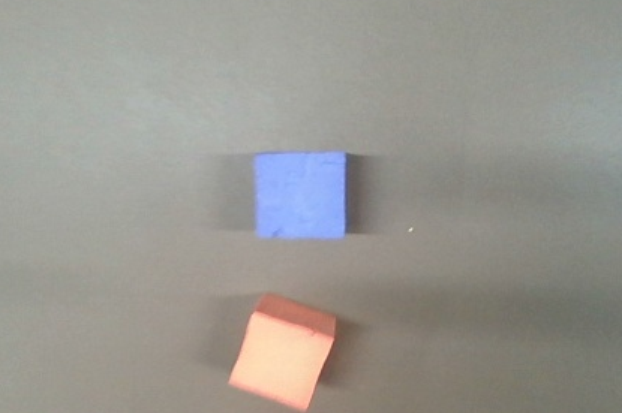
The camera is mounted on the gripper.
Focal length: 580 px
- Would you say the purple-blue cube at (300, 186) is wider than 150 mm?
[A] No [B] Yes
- A
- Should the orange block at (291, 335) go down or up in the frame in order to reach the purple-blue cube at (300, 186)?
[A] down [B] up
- B
